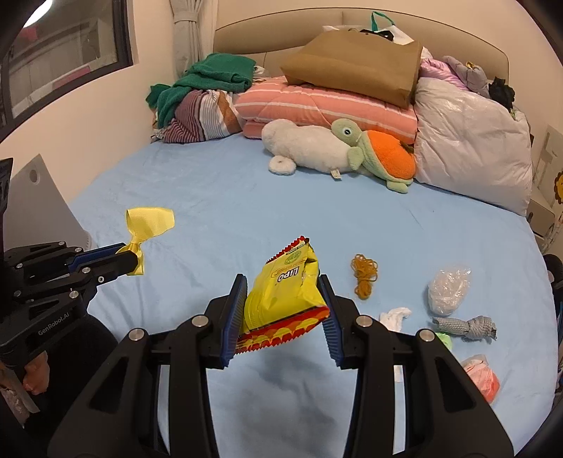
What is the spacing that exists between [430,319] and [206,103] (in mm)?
913

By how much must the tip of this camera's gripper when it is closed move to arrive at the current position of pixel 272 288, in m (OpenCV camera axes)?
(-0.005, -0.005, -0.021)

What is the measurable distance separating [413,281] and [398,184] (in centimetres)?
26.8

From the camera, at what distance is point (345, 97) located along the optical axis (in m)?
0.53

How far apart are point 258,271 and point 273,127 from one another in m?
0.43

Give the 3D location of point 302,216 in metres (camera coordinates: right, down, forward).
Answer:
(0.043, -0.020, 0.426)

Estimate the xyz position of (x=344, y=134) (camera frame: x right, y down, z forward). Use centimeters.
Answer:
(16.4, -23.7, 50.8)

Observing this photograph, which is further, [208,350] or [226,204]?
[226,204]

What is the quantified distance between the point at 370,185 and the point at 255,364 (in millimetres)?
457

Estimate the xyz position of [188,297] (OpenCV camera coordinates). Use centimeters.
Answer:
(-14.4, 10.9, 30.3)

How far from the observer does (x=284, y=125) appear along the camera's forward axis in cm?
57.2

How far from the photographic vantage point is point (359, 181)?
0.51m

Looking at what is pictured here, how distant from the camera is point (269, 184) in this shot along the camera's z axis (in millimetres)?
516

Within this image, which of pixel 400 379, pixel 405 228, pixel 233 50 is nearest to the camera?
pixel 400 379

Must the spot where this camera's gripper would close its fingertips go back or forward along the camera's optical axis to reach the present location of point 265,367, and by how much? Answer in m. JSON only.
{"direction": "forward", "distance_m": 0.097}

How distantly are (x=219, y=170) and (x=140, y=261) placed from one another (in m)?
0.49

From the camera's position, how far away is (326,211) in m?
0.43

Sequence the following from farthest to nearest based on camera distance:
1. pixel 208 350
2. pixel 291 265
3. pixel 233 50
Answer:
pixel 233 50 → pixel 291 265 → pixel 208 350

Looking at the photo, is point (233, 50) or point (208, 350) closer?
point (208, 350)

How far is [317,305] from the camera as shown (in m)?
0.09

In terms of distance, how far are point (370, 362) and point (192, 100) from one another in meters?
0.93

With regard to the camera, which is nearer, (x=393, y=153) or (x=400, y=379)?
(x=400, y=379)

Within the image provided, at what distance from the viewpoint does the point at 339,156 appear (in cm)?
50.5

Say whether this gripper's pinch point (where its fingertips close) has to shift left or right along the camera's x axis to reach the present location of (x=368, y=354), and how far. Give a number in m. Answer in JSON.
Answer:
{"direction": "right", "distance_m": 0.028}

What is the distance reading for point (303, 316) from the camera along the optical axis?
0.284ft

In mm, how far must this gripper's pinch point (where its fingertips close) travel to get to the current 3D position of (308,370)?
168

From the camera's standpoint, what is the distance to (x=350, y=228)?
1.294ft
